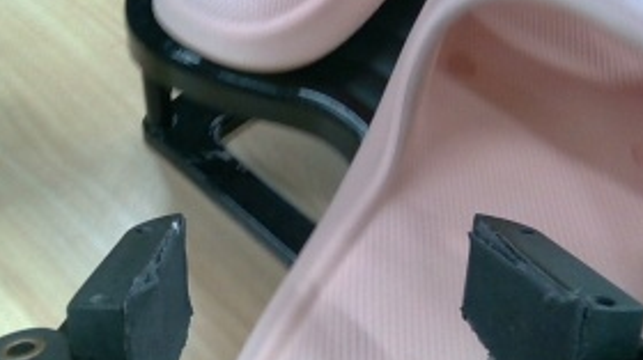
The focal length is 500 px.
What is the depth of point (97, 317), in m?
0.07
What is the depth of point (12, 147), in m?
0.31
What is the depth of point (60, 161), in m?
0.31
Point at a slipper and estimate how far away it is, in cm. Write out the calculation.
Location: (262, 8)
Opposite edges: (155, 9), (377, 9)
Span in pixels = 377 - 155 = 222 px
True span ≈ 8.7 cm
Distance = focal length × true span / span in pixels = 500 × 8.7 / 222 = 19.6 cm
